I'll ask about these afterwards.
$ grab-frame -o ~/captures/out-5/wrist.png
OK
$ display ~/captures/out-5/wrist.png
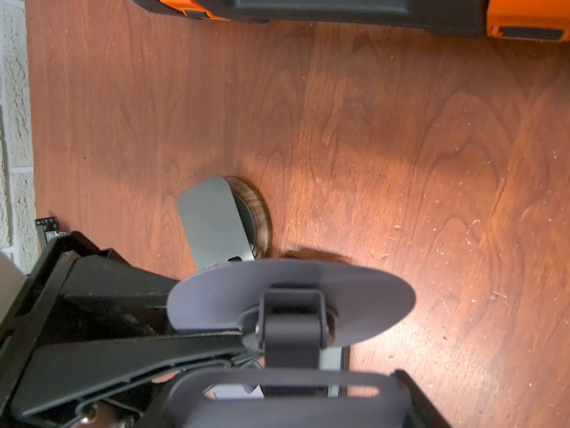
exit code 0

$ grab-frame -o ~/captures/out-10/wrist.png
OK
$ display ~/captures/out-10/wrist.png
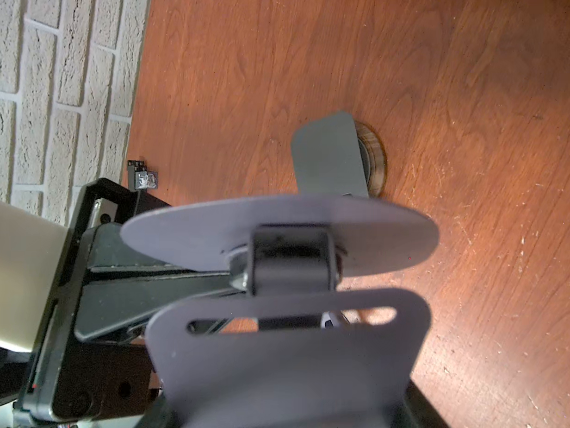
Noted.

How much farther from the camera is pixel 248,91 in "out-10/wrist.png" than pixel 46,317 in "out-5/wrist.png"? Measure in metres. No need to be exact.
0.25
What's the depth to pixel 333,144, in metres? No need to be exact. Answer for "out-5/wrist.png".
0.24
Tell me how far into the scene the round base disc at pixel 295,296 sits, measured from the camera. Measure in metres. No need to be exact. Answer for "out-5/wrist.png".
0.09
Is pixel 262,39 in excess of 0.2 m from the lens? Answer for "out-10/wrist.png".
Yes.
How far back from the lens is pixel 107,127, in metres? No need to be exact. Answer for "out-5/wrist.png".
0.39
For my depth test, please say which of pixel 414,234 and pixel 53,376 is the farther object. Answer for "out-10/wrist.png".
pixel 53,376
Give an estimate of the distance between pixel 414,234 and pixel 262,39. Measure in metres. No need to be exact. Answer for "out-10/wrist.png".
0.34
